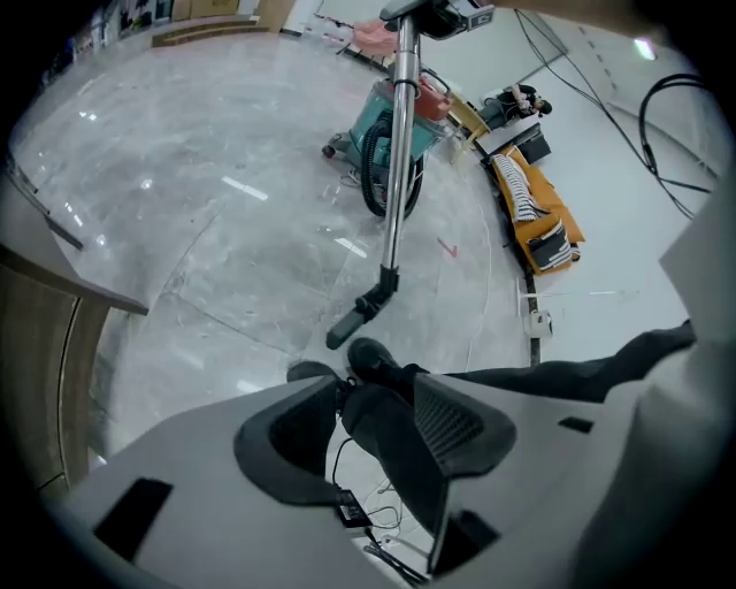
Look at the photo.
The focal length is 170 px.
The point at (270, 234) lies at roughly 435 millimeters from the camera.
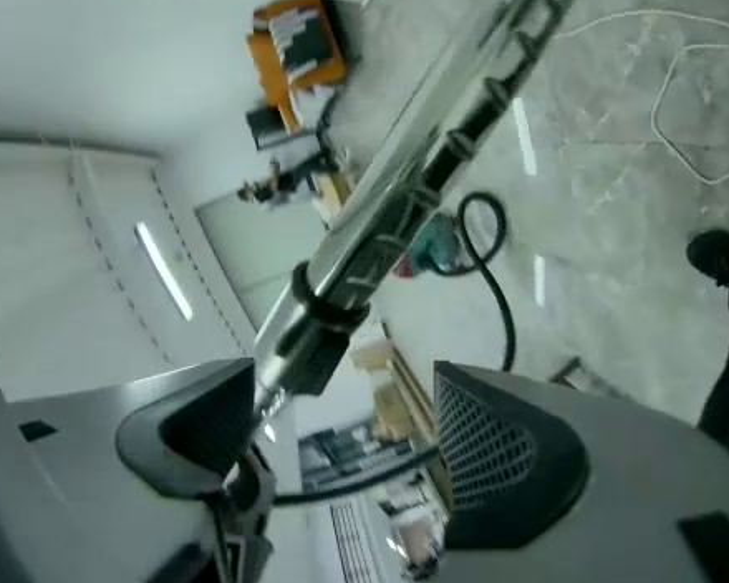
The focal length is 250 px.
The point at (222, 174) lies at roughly 3442 millimeters from the camera.
